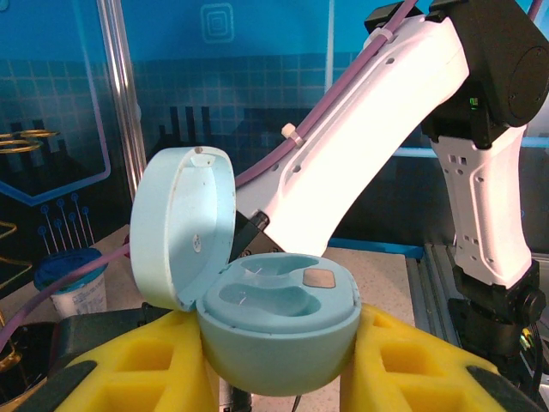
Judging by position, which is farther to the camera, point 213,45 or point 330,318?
point 213,45

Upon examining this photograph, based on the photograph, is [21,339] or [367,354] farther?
[21,339]

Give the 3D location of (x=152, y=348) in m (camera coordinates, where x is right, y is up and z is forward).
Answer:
(-0.027, -0.032, 0.074)

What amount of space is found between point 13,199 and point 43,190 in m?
0.060

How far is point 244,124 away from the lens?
77.5cm

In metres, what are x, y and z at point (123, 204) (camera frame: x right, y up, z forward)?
(-0.397, 0.002, 0.873)

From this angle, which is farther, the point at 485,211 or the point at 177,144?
the point at 177,144

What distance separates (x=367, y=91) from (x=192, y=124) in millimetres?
666

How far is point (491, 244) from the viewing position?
345 mm

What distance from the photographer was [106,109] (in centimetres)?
79.0

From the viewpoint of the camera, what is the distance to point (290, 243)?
0.657 ft

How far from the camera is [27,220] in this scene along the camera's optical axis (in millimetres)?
633

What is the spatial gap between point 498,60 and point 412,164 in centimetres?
49.8

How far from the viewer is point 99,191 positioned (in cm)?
79.5

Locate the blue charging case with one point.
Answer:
[283, 313]

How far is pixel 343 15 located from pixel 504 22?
497 mm

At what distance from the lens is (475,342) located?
1.440ft

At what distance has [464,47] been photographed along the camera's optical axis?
220 mm
